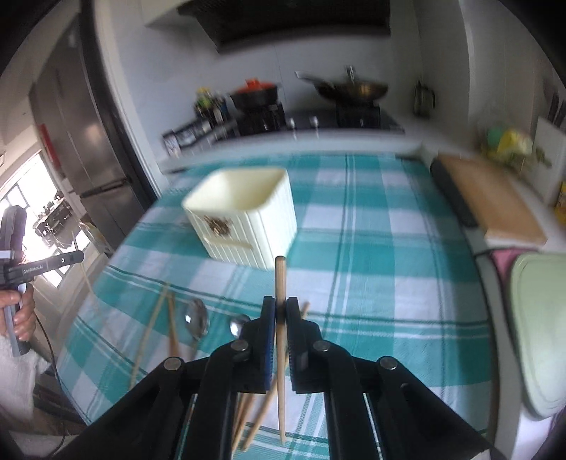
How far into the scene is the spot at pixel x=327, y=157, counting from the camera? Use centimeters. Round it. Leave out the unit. 64
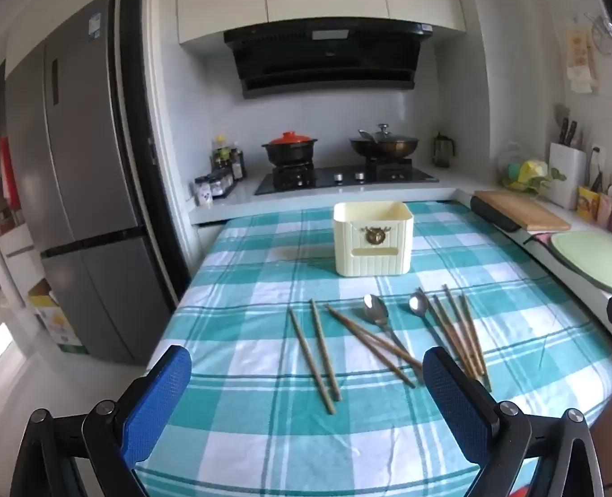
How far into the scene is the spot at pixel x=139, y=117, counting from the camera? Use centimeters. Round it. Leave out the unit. 74
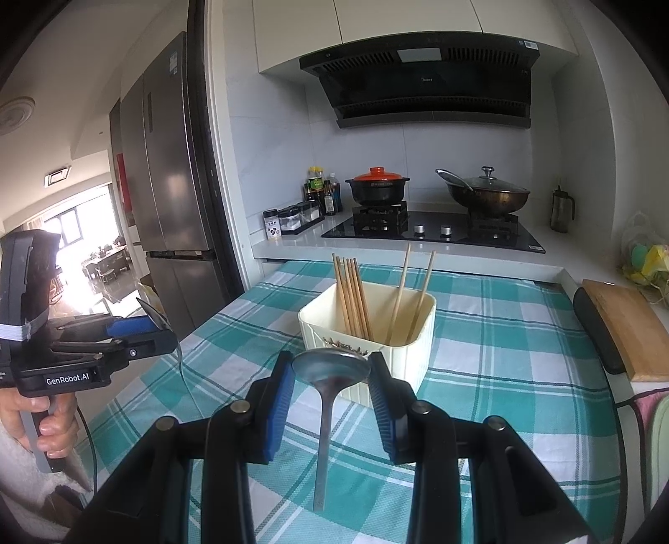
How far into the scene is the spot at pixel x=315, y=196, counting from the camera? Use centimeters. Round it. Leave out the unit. 119
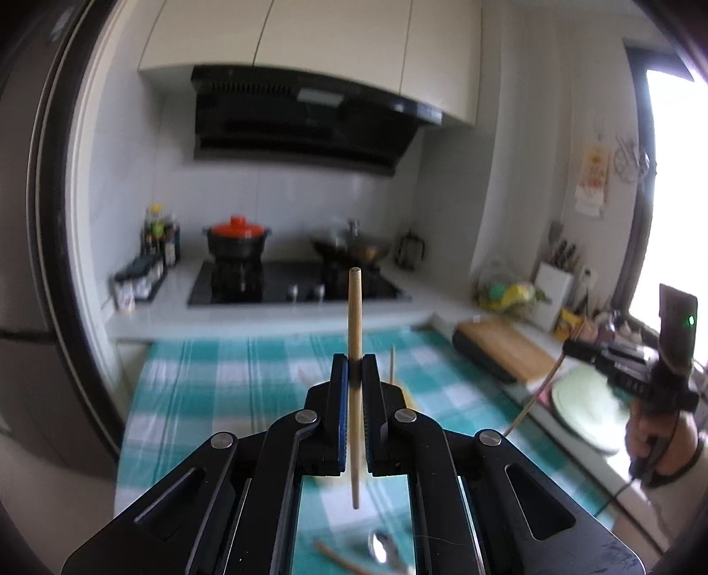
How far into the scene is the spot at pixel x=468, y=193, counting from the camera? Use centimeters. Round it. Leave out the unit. 101
